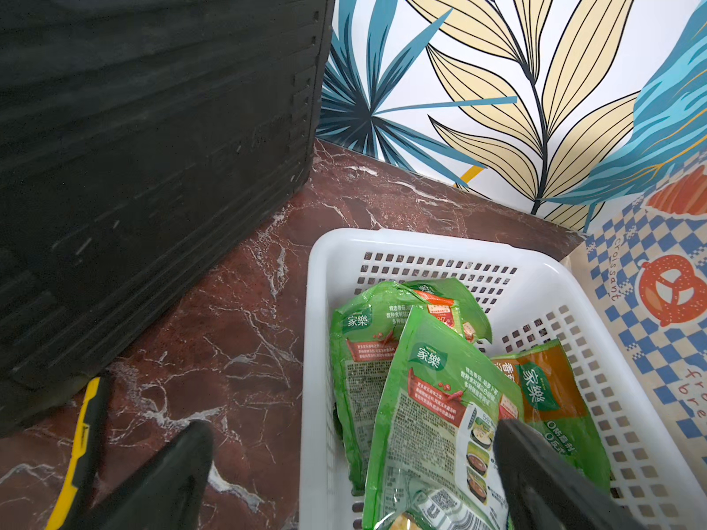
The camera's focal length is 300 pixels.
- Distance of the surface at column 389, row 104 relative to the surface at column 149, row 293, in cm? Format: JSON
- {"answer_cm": 42.5}
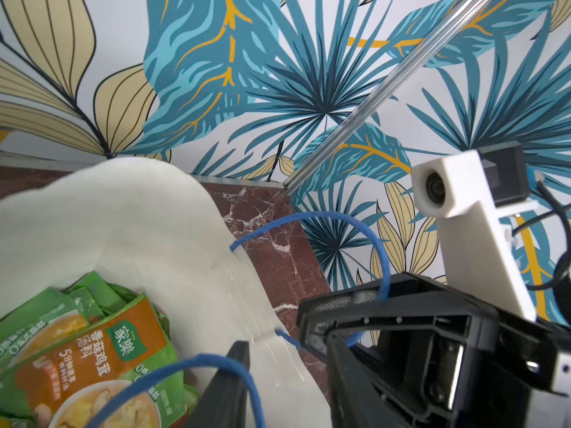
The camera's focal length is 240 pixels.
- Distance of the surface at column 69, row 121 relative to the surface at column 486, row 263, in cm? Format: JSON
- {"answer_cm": 54.0}
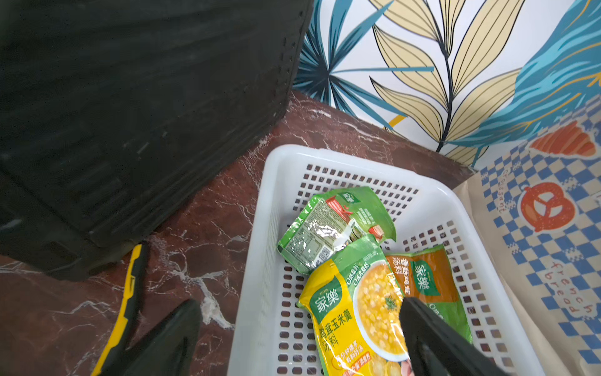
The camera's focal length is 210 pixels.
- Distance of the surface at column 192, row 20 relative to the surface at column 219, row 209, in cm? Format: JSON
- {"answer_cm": 20.4}
